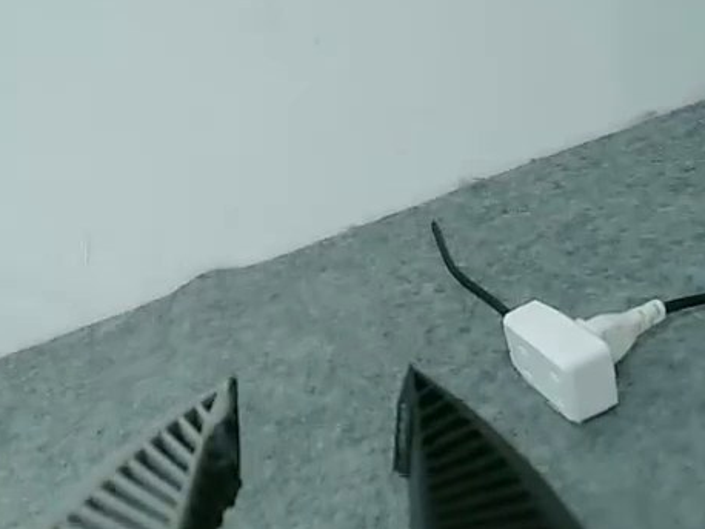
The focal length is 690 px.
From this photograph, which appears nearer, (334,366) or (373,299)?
(334,366)

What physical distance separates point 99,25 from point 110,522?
0.36 meters

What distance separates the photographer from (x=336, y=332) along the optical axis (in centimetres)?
37.3

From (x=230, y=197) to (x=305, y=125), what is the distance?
6.7 centimetres

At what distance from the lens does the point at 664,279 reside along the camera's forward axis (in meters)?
0.33

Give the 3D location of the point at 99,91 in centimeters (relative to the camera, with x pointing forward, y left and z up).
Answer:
(40.2, 14.8, 10.2)

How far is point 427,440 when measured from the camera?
10.9 cm

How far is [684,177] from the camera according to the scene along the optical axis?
0.40 m

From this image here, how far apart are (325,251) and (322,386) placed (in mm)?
135

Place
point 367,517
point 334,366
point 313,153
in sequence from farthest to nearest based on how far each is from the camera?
point 313,153, point 334,366, point 367,517

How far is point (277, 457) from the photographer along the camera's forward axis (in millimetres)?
306

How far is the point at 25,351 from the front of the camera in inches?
18.49

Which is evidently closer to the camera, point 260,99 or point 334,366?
point 334,366

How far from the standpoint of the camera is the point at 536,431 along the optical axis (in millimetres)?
276

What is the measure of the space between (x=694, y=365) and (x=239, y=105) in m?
0.28

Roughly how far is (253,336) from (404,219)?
0.13 m

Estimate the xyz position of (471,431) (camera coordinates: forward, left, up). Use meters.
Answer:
(0.108, -0.018, -0.026)

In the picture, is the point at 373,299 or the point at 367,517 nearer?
the point at 367,517

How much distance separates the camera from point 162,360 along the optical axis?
404 mm

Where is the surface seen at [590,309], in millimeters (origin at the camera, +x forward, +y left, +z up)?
(329, -109, -21)

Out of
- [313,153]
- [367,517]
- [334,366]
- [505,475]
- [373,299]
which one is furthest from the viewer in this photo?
[313,153]

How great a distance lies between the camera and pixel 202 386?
369 mm

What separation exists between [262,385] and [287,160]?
15.2cm
